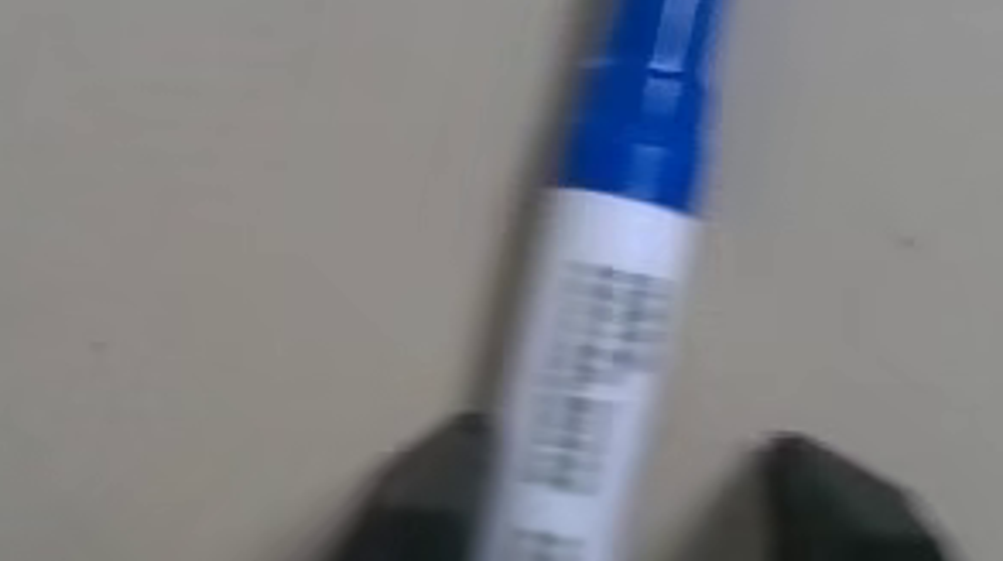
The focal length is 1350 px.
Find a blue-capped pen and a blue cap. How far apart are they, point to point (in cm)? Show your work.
Blue-capped pen: at (576, 415), depth ≈ 12.2 cm
Blue cap: at (645, 90), depth ≈ 12.2 cm
Offset across the image ≈ 3.0 cm
Depth offset = 12.2 - 12.2 = 0.0 cm
Distance = √(offset across the image² + depth offset²) = √(3.0² + 0.0²) = 3.0 cm
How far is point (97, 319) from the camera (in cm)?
13.9
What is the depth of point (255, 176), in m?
0.136
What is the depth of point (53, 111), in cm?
13.9
